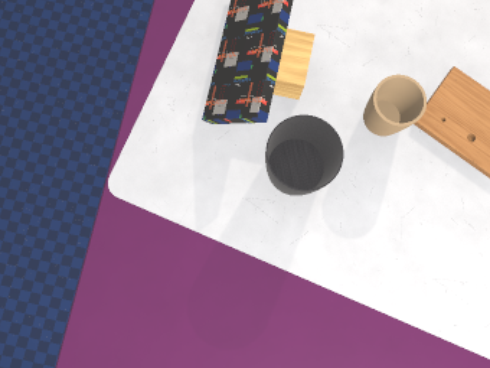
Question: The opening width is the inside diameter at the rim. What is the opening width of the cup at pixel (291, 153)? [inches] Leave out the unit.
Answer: 2.9

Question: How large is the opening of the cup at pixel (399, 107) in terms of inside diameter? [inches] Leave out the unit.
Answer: 2.0

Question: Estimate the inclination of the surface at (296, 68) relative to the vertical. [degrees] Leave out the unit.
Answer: 90

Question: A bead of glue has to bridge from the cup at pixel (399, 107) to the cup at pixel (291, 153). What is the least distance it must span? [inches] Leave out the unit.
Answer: 2.1

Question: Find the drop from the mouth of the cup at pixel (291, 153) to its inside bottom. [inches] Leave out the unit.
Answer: 3.1

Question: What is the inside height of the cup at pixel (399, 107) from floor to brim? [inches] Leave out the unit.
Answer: 2.6

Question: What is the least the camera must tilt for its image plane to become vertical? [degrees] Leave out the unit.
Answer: 82

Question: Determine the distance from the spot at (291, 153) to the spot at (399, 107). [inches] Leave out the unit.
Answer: 5.4

